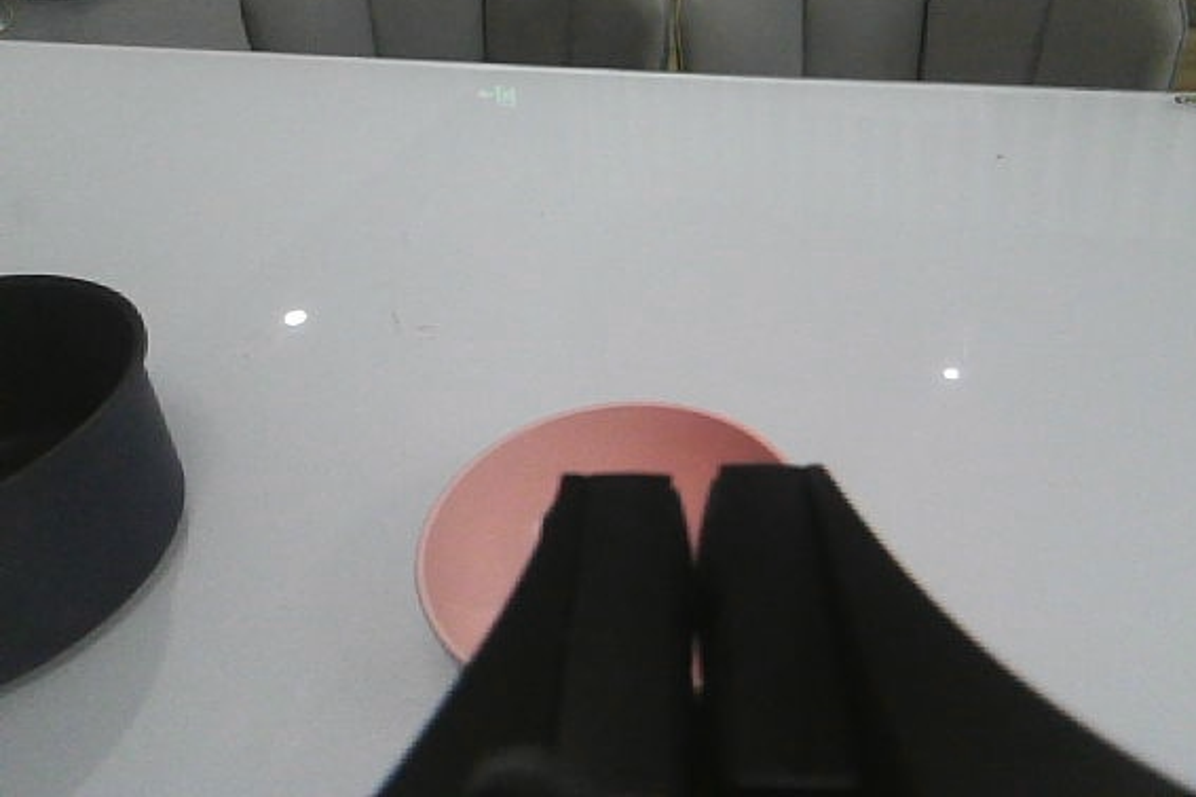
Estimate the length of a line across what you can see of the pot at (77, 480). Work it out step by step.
Real size ≈ 14.7 cm
Edge pixels: (91, 282), (91, 631)
Size in the image = 631 − 282 = 349 px
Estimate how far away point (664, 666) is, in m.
0.08
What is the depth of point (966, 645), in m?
0.08
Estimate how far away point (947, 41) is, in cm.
108.8
